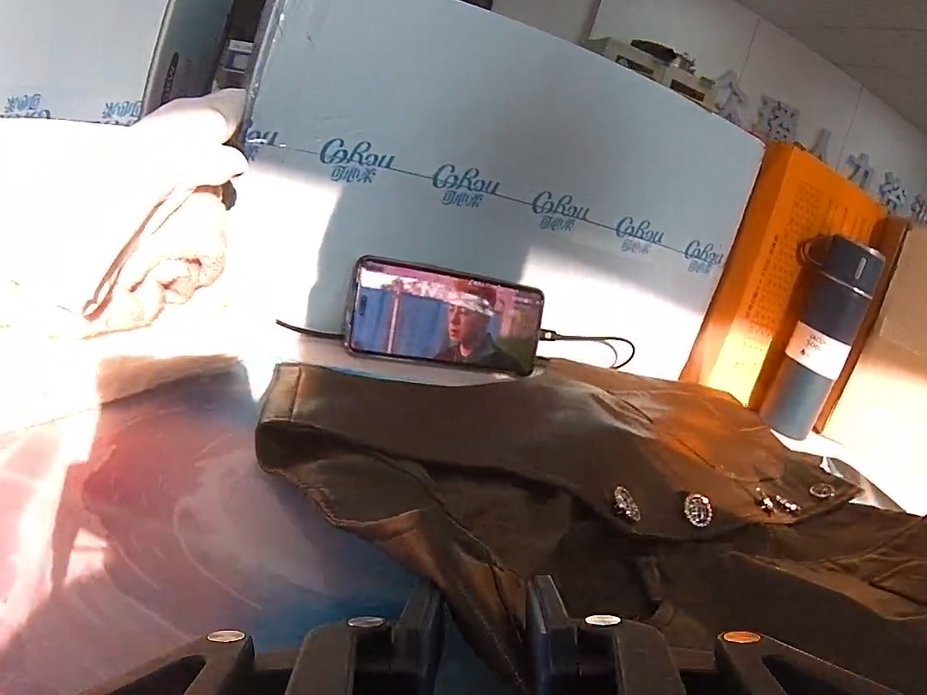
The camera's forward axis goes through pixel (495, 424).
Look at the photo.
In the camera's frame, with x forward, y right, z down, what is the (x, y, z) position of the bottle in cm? (59.6, 34.5, -10.4)
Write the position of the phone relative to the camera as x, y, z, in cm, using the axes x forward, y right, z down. (49.2, -3.5, -9.2)
